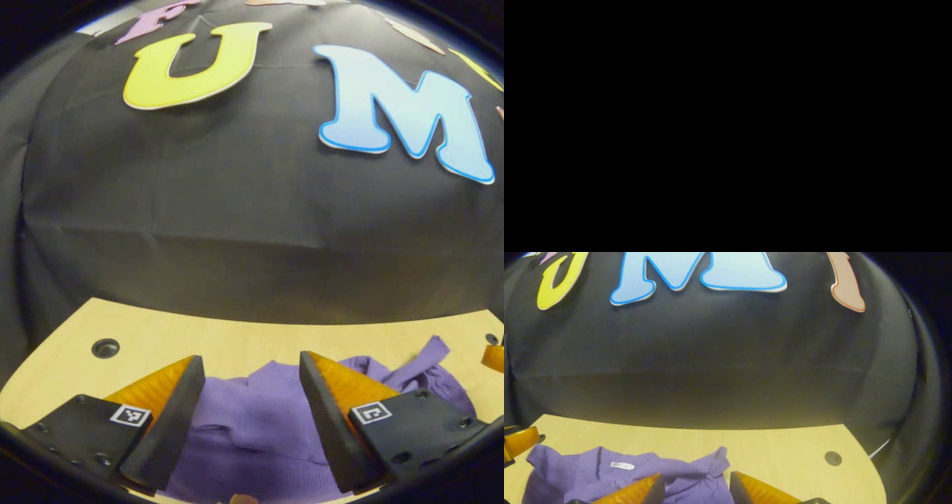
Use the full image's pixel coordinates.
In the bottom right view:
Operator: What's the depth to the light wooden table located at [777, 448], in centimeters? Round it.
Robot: approximately 34 centimeters
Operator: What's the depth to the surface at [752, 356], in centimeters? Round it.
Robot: approximately 33 centimeters
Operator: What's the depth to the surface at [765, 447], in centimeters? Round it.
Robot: approximately 35 centimeters
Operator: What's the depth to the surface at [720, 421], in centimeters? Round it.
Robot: approximately 40 centimeters
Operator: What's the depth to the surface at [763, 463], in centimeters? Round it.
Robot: approximately 30 centimeters
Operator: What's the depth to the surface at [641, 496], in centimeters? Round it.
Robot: approximately 7 centimeters
